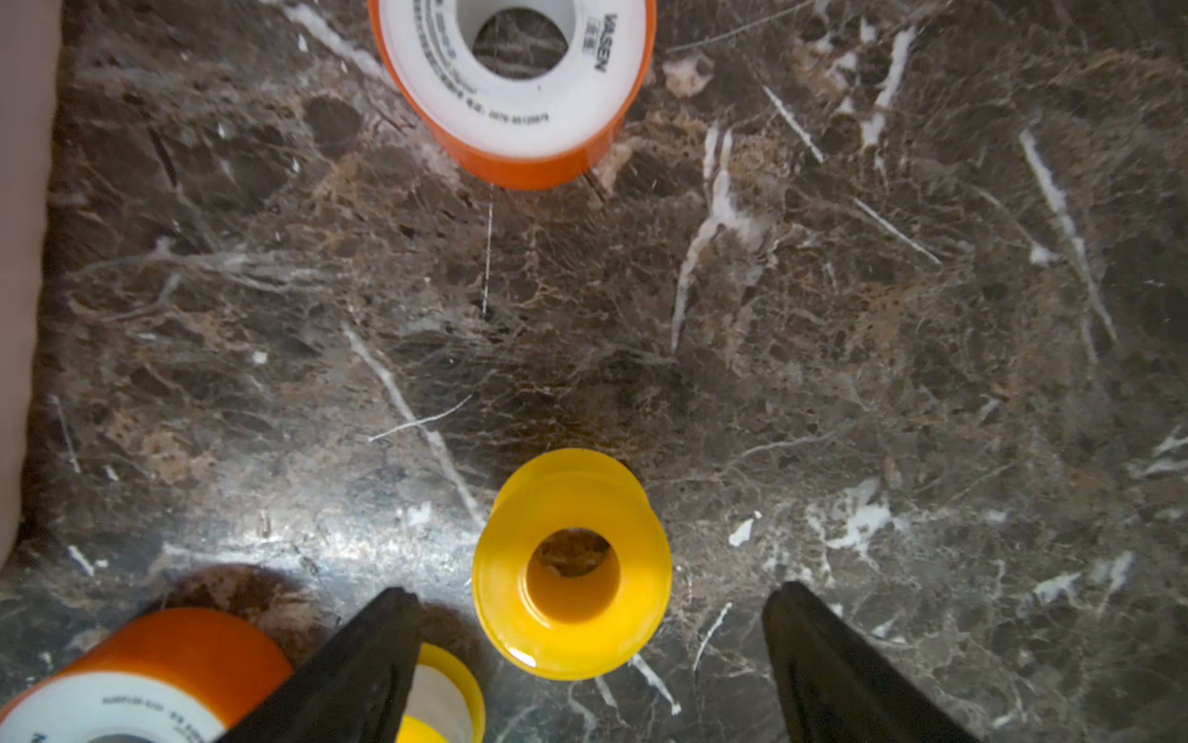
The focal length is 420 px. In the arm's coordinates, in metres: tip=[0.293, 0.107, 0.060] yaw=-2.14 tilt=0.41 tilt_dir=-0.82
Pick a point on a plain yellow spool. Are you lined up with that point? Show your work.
Plain yellow spool: pixel (572, 565)
Spot straight below the gripper: (578, 514)
Error right in the picture ≈ -0.003 m
Error up in the picture ≈ -0.018 m
Picture right, in the arm's axes = (cos(yaw), sin(yaw)) = (cos(-2.14), sin(-2.14)) = (-0.539, -0.842)
Picture up, in the arm's axes = (-sin(yaw), cos(yaw)) = (0.842, -0.539)
Move = error right × picture right + error up × picture up = -0.003 × (-0.539, -0.842) + (-0.018) × (0.842, -0.539) = (-0.014, 0.012) m
Goal = tip + move = (0.293, 0.107) + (-0.014, 0.012) = (0.279, 0.119) m
Length of the move = √((-0.014)² + 0.012²) = 0.018 m
Lined up (within 0.02 m)? 0.018 < 0.02, so yes
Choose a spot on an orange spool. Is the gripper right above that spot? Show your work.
Orange spool: pixel (515, 84)
Spot straight below the gripper: (578, 514)
Error right in the picture ≈ -0.020 m
Error up in the picture ≈ 0.118 m
Picture right, in the arm's axes = (cos(yaw), sin(yaw)) = (cos(-2.14), sin(-2.14)) = (-0.539, -0.842)
Picture up, in the arm's axes = (-sin(yaw), cos(yaw)) = (0.842, -0.539)
Move = error right × picture right + error up × picture up = -0.020 × (-0.539, -0.842) + 0.118 × (0.842, -0.539) = (0.110, -0.047) m
Goal = tip + move = (0.293, 0.107) + (0.110, -0.047) = (0.403, 0.060) m
Length of the move = √(0.110² + (-0.047)²) = 0.120 m
Lined up (within 0.02 m)? 0.120 ≥ 0.02, so no
